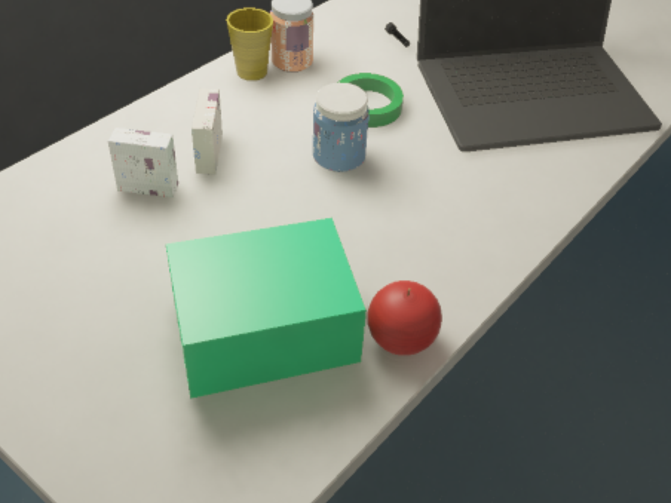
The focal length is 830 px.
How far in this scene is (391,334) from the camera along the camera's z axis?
88.4 centimetres

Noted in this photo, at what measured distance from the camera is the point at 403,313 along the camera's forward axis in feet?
2.89

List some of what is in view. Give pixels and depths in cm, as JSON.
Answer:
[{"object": "jar", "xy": [340, 126], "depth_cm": 107.0}, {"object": "laptop", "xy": [524, 36], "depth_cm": 132.1}, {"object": "cup", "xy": [250, 43], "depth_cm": 121.0}, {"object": "box", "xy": [264, 306], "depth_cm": 85.5}]

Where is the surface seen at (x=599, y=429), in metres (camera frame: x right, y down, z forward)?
(0.554, 0.375, 1.730)

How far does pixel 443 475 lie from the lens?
1.65 meters

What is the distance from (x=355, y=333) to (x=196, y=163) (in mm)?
366

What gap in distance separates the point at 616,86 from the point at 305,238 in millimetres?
651

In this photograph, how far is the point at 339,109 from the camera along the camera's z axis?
106.3 cm

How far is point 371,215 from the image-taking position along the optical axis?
1.08 metres

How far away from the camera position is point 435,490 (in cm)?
163.1

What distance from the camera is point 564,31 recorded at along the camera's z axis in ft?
4.37

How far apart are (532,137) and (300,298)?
504 millimetres

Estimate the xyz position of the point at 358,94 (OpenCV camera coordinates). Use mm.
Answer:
(30, -207, 1086)

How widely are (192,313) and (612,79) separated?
814mm

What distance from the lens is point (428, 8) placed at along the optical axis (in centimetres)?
125.5
